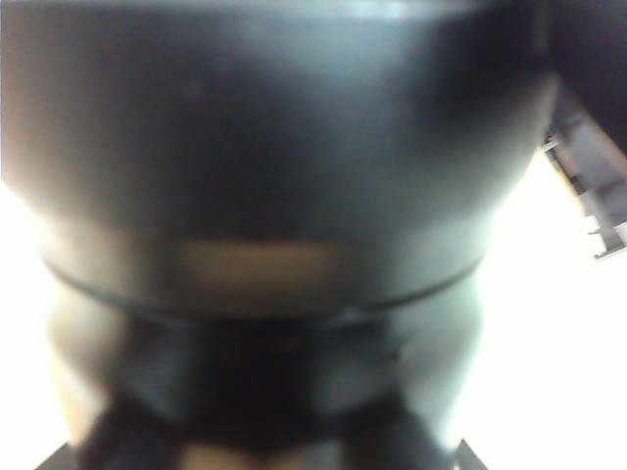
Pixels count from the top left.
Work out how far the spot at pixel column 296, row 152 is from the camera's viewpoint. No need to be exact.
8 cm
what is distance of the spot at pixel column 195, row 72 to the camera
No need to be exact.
8 cm
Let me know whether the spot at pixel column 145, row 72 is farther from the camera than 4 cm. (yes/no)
Yes
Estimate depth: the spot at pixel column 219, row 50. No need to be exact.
8 cm
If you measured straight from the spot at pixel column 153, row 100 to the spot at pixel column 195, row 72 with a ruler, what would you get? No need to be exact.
1 cm
